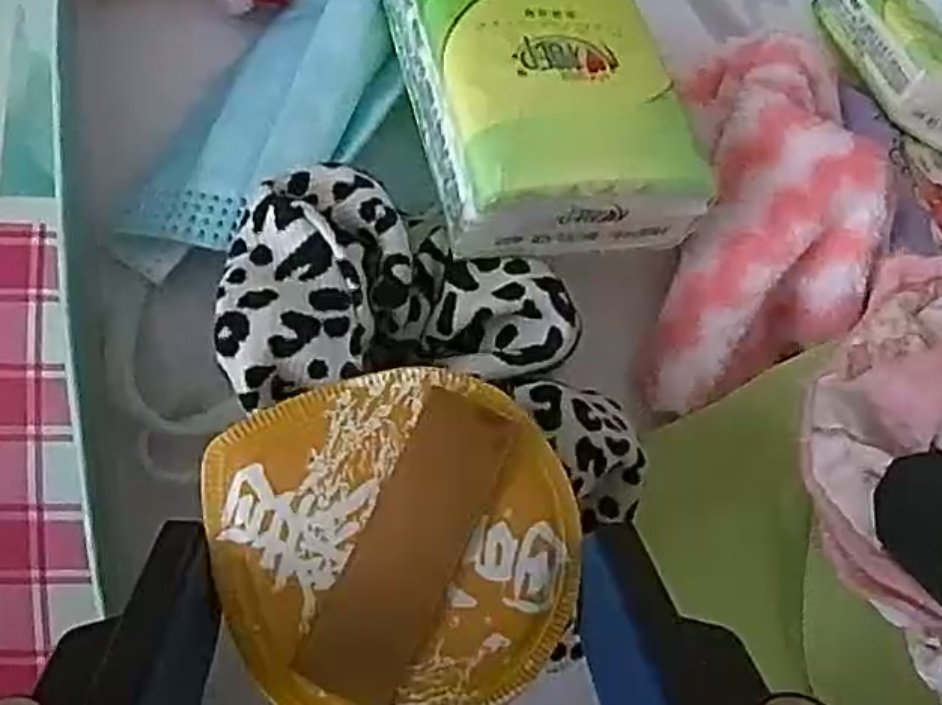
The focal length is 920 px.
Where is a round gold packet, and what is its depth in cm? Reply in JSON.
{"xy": [291, 481], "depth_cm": 11.4}
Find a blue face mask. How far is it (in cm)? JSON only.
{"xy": [316, 80], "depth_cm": 17.1}
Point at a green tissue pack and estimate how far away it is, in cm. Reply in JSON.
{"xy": [550, 114], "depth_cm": 14.8}
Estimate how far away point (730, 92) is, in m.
0.201
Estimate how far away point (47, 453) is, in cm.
15.8
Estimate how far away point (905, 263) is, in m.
0.167
